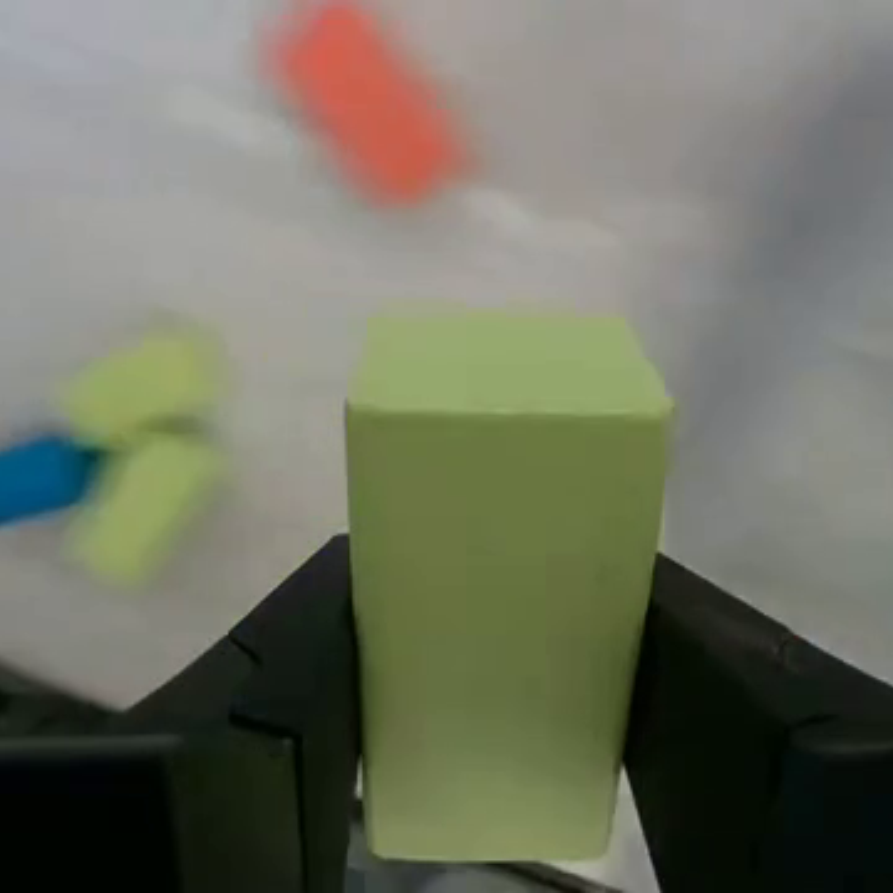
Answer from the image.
With pixel x increasing to the right, is the image centre's x minus the yellow-green block at (159, 475)'s x-coordinate positive or negative?
(A) negative
(B) positive
-> (B) positive
With only the camera's flash as light, would the green block at (512, 408) receive more flash light than the blue oblong block at (21, 482)?
(A) yes
(B) no
-> (A) yes
For the slowest grab of the yellow-green block at (159, 475), should the gripper parked at the right or left edge of the picture be used?
(A) right
(B) left
-> (A) right
Approaching the green block at (512, 408) to sweep it apart from the blue oblong block at (21, 482): come at it from the right or left, in camera terms?
(A) left
(B) right
-> (A) left
